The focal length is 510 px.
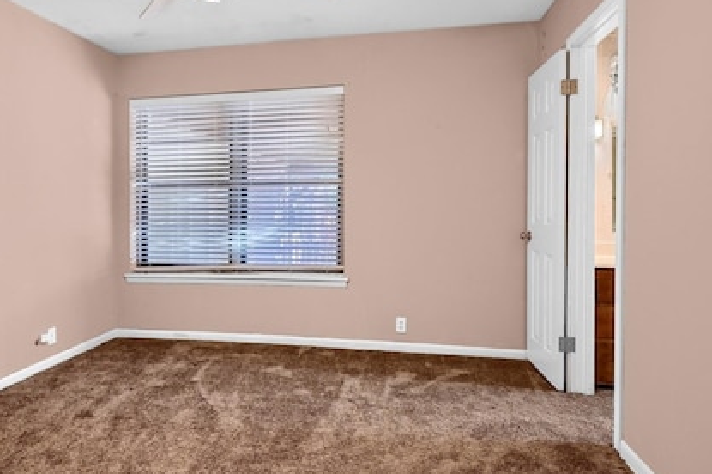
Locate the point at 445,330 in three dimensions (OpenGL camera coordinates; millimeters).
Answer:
(659, -705, -4054)

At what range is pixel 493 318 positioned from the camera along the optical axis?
158 inches

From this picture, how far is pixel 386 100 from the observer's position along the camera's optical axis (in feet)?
13.1

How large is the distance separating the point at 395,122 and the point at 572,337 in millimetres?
1927

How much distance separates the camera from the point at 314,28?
3.79 meters

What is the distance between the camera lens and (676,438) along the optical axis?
6.57ft

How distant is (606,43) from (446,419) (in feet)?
10.0

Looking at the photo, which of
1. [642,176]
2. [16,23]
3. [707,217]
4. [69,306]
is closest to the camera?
[707,217]

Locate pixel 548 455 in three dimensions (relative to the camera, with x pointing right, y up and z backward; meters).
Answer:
(0.86, -0.99, -2.49)

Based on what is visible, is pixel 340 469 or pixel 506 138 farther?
pixel 506 138

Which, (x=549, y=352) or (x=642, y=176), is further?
(x=549, y=352)

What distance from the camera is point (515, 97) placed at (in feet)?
12.8

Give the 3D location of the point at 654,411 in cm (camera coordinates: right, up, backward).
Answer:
(115, -67, -217)

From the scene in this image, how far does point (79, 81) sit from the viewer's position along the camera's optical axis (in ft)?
12.4

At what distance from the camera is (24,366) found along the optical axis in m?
3.26

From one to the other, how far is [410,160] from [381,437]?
2129 millimetres

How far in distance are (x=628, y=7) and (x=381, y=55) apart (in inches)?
78.1

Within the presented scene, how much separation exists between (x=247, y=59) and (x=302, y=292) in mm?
1969

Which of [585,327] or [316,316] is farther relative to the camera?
[316,316]

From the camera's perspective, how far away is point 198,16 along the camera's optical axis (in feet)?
11.3

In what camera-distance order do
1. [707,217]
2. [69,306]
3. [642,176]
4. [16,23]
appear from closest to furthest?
[707,217] < [642,176] < [16,23] < [69,306]

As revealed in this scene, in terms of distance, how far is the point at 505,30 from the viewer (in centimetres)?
388

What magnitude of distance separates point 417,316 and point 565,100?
184 centimetres
